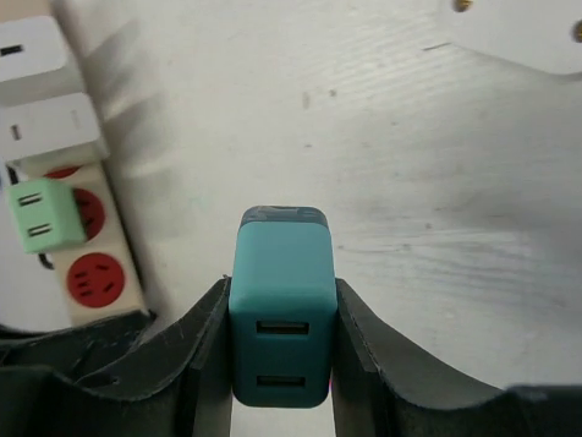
Prompt: Estimate how far from the lens the spot at pixel (80, 273) is.
Response: About 0.307 metres

Prompt: Can you tell how much farther the camera is from the spot at pixel (73, 169) than from the spot at pixel (186, 409)?
Response: About 0.229 metres

Prompt: The spot at pixel (336, 370) and the spot at pixel (427, 200): which one is nearer to the camera?
Response: The spot at pixel (336, 370)

